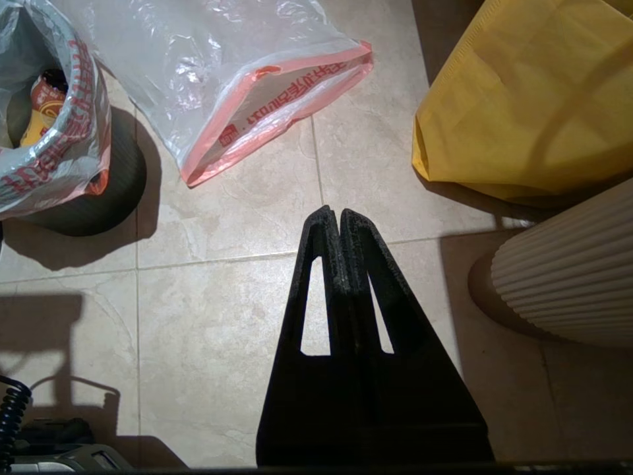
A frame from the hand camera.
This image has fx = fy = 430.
Depth to point (235, 395), please.

24.4 in

I'm wondering how far point (137, 349) is from point (527, 423).

23.4 in

Does point (597, 398) or point (505, 78) sit farther from the camera?

point (597, 398)

